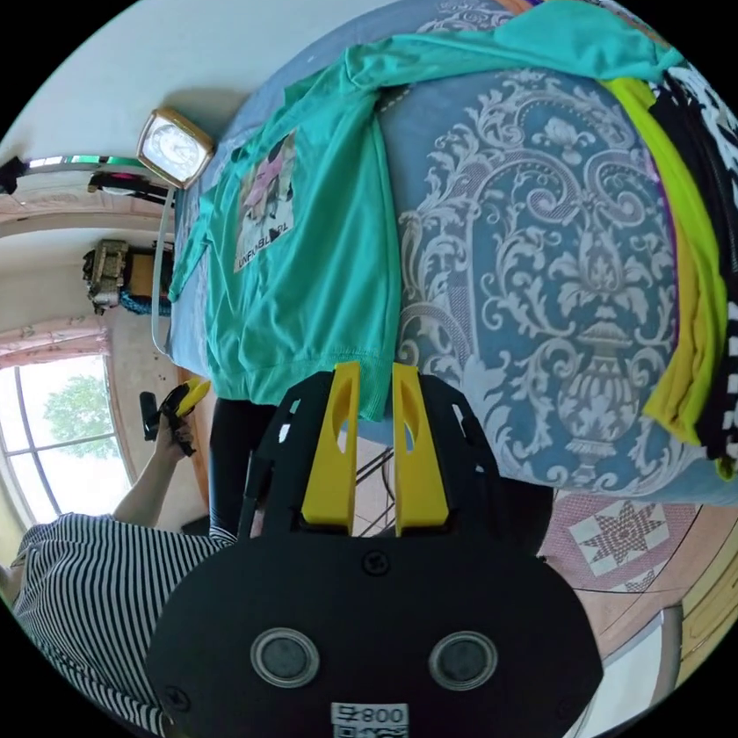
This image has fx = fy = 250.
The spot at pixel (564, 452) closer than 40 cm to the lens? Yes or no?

yes

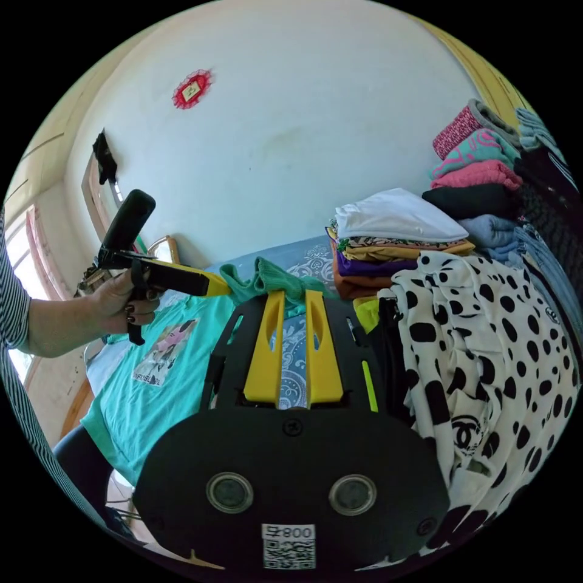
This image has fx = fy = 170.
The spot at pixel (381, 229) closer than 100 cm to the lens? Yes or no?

yes

